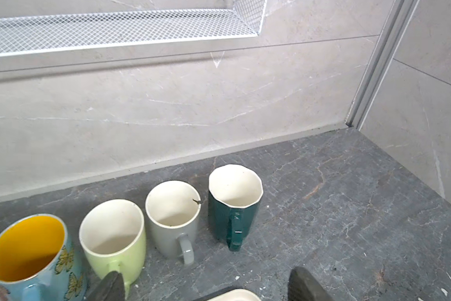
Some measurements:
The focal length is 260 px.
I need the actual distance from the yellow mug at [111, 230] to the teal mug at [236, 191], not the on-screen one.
20.2 cm
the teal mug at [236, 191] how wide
7.3 cm
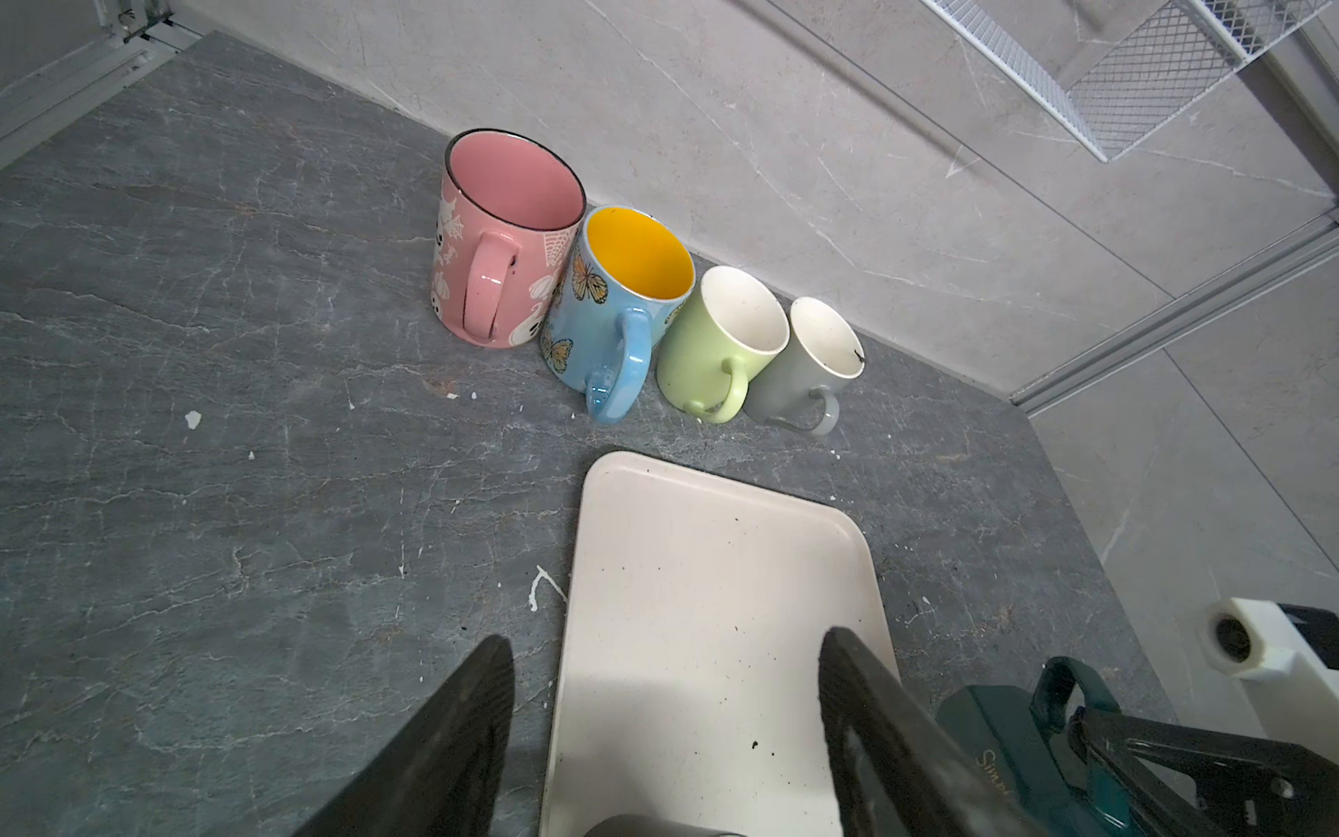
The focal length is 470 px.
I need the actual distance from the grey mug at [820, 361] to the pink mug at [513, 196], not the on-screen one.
26.0 cm
